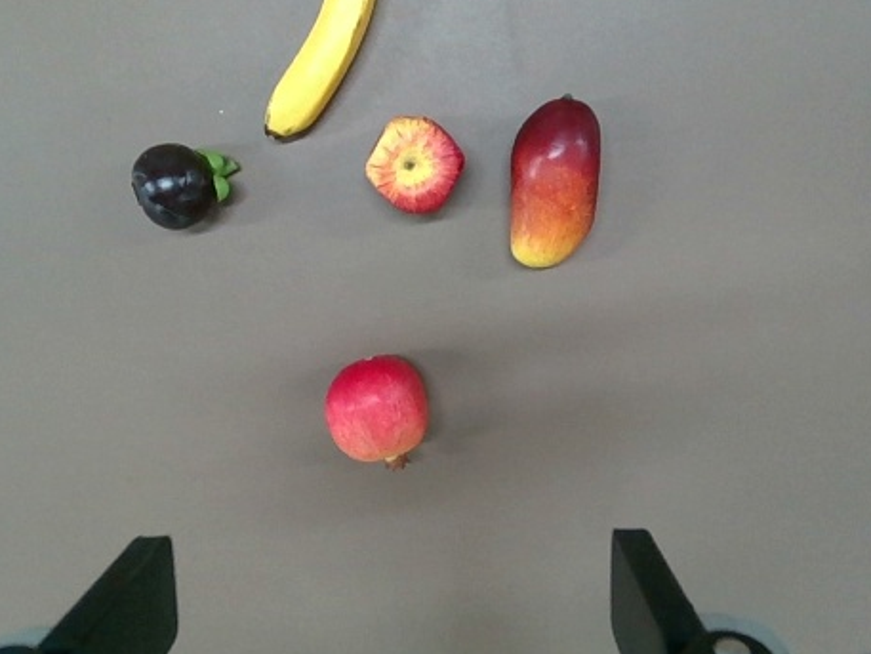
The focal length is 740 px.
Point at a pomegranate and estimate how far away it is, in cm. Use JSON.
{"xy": [376, 408], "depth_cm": 53.2}
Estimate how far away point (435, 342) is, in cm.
58.5
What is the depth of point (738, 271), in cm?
56.8
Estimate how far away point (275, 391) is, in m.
0.596
